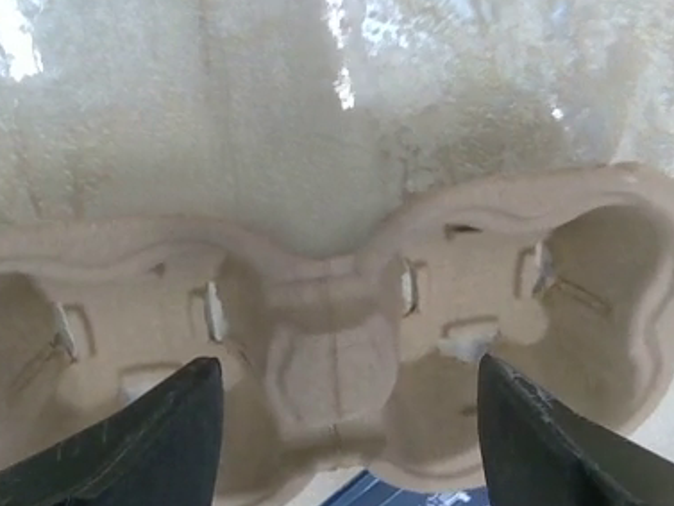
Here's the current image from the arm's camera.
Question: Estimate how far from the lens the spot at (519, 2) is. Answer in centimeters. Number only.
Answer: 19.7

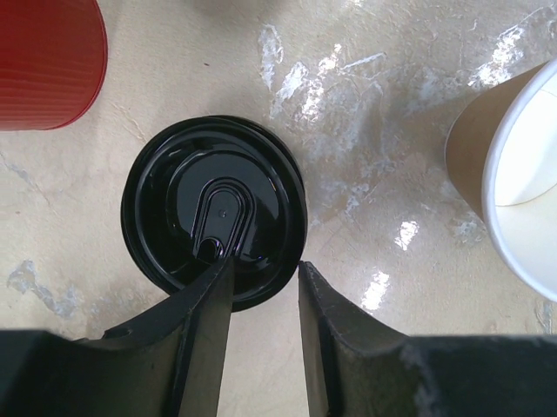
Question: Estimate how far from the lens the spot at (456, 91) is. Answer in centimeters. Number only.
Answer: 17.6

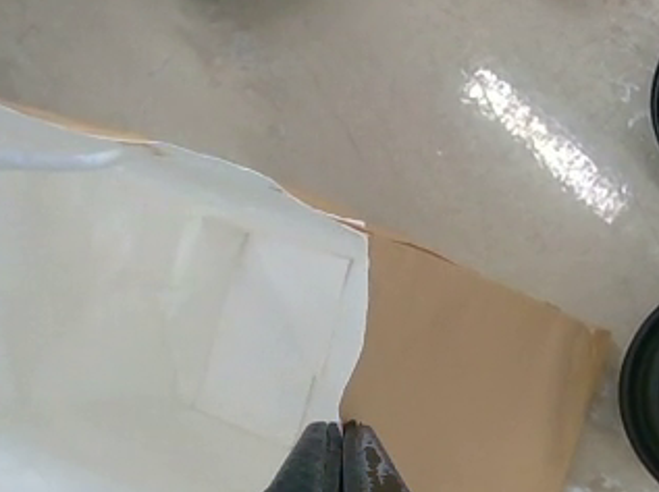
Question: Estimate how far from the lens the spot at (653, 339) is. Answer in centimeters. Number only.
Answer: 28.2

